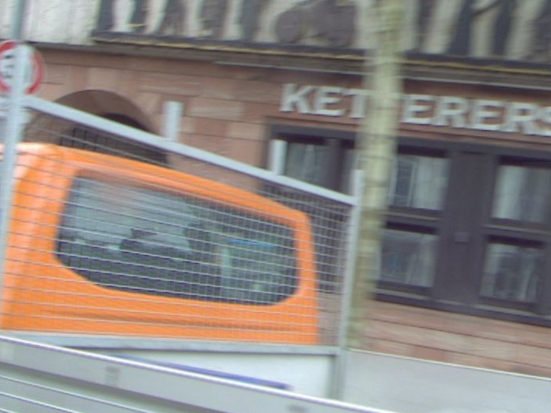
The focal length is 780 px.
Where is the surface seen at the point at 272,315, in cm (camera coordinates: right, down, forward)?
(-1, 45, 336)

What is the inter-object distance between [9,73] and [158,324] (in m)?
6.96

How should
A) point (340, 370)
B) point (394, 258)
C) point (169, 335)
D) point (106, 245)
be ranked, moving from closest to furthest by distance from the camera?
1. point (106, 245)
2. point (169, 335)
3. point (340, 370)
4. point (394, 258)

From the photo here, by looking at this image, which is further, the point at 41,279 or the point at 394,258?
the point at 394,258

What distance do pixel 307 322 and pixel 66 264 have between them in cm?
126

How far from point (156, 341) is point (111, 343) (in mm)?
176

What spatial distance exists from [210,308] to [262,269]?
298mm

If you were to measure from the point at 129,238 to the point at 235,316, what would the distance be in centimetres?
62

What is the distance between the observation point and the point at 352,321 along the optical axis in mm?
3774

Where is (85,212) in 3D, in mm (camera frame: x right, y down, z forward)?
(-599, 32, 2716)

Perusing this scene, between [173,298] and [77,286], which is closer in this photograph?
[77,286]

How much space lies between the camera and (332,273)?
11.7ft

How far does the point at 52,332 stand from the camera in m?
2.50

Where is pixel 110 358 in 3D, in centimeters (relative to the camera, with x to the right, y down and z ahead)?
(-53, 48, 265)

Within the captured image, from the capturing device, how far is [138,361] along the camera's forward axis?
2712mm

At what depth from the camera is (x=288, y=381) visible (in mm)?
3359

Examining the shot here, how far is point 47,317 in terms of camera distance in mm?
2514

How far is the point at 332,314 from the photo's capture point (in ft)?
12.1

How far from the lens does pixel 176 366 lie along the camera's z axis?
285 cm

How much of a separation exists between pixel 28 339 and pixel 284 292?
3.41ft

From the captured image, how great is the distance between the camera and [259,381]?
10.6 feet

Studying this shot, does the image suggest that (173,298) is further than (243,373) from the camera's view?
No

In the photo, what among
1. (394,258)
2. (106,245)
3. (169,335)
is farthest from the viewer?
(394,258)
